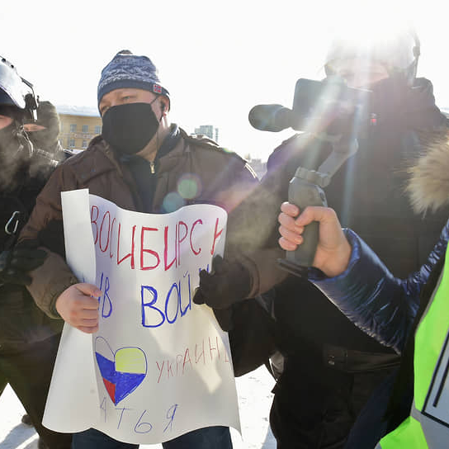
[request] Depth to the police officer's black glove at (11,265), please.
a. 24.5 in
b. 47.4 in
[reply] b
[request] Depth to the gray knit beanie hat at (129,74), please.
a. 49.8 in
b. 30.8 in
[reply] a
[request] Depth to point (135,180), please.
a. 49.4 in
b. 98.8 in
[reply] a
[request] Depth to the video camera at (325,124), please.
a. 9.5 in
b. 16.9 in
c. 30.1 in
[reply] c
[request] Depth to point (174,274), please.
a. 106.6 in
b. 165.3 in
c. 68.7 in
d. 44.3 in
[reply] d
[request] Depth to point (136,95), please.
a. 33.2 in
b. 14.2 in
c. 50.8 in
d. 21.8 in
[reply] c
